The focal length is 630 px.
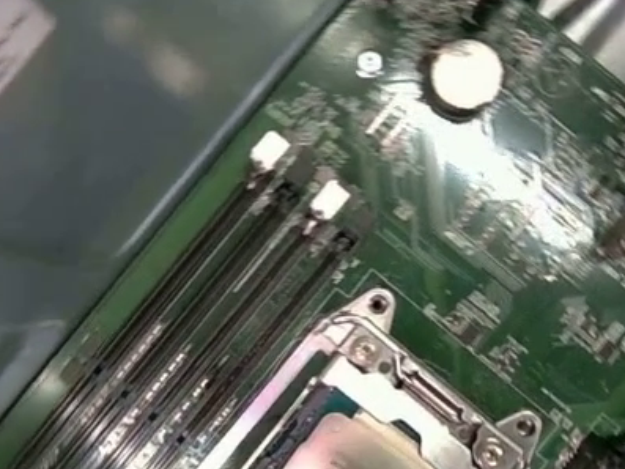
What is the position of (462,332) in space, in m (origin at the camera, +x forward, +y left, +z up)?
(0.180, -0.043, -0.029)

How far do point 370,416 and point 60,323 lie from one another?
0.293ft

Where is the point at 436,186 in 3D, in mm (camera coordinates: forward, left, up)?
(184, -36, 14)

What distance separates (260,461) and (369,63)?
11.8 cm

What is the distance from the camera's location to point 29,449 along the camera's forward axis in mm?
173

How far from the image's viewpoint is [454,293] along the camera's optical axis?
181 mm

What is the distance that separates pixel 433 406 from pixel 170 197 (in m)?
0.094

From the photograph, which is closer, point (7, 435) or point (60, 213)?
point (60, 213)

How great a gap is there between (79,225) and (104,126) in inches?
1.22

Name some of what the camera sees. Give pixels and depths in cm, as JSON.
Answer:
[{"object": "cpu cover", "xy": [484, 447], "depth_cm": 17.1}]

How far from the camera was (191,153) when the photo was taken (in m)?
0.168

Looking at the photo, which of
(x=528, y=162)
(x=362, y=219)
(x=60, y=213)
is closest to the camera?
(x=60, y=213)

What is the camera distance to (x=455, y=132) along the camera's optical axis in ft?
0.607

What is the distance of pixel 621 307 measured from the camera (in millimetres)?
182

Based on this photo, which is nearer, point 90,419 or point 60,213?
point 60,213

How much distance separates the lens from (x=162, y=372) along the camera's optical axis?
0.176 meters

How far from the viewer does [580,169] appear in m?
0.185

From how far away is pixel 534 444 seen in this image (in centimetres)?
17.6
